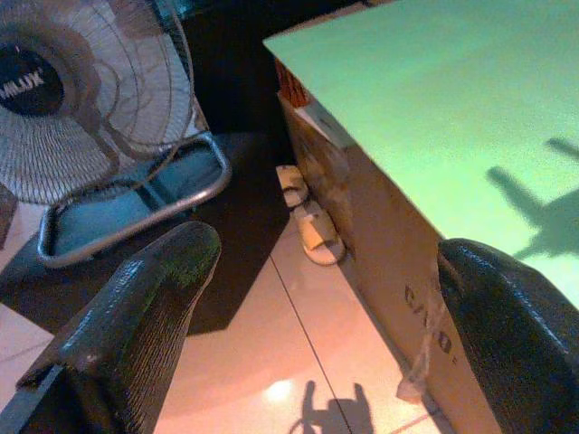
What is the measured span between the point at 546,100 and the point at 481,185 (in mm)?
136

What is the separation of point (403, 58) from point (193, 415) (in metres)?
0.747

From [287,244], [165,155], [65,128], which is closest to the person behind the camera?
[65,128]

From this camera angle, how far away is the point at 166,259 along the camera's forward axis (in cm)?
7.8

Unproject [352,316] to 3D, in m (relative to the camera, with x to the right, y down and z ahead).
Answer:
(0.132, 0.215, 0.819)

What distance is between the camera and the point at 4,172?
1.925 feet

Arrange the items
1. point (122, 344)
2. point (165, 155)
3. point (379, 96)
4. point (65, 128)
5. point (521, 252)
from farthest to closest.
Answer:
point (165, 155), point (65, 128), point (379, 96), point (521, 252), point (122, 344)

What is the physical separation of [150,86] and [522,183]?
0.570 meters

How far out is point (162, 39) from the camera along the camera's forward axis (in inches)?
22.59

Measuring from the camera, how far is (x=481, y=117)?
0.336 meters

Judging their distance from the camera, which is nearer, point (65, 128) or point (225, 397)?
point (65, 128)

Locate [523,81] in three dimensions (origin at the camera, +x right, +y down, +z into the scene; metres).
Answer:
(0.230, -0.137, 0.366)

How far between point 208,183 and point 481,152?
52.4cm

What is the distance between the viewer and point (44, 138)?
56.4 centimetres

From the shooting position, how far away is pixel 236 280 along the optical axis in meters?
0.843

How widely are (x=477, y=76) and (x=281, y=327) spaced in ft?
2.091

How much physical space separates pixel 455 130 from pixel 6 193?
67.7 cm

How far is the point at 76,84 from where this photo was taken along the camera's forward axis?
530 mm

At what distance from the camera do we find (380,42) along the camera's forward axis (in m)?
0.479

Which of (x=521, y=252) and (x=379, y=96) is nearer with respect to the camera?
(x=521, y=252)

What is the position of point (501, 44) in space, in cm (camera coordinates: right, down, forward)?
(24.2, -20.2, 42.4)

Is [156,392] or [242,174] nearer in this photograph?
[156,392]

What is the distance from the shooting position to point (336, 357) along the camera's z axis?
0.769 m
